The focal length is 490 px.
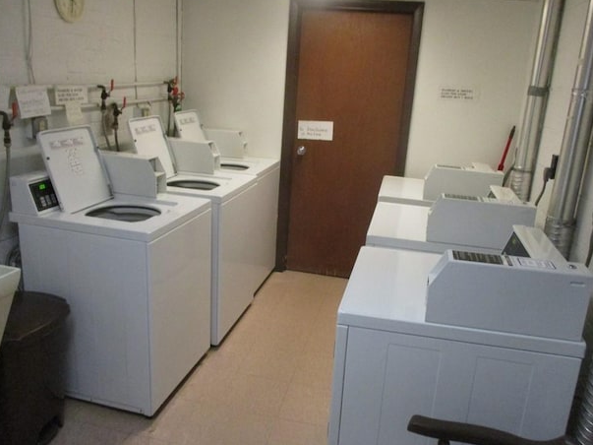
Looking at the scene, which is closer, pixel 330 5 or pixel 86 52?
pixel 86 52

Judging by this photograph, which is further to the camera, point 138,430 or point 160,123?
point 160,123

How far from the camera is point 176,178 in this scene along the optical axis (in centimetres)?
310

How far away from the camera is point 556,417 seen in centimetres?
143

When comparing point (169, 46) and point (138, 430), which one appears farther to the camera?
point (169, 46)

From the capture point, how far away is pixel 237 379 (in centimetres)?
261

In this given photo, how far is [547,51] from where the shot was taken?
8.33ft

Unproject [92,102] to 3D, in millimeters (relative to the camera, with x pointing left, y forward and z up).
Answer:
(1154, 2800, 677)

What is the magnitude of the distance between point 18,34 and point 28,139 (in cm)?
47

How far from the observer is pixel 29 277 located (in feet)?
7.35

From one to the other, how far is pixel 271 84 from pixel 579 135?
2.35 meters

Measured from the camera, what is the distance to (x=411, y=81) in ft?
11.4

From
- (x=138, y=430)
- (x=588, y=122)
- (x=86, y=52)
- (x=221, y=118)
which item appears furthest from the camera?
(x=221, y=118)

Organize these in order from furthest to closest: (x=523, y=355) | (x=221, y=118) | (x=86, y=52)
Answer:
1. (x=221, y=118)
2. (x=86, y=52)
3. (x=523, y=355)

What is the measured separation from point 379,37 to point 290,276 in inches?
75.3

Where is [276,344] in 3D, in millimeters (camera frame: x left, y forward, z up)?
(119, 2980, -735)

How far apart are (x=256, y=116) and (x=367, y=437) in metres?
2.77

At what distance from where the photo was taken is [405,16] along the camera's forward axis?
11.2 ft

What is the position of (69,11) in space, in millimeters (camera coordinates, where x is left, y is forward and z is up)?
(1160, 2523, 1077)

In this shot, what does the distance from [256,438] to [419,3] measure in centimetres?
287

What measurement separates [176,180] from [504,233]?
192 centimetres

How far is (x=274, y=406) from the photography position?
7.94 ft

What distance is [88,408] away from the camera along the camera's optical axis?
232 centimetres
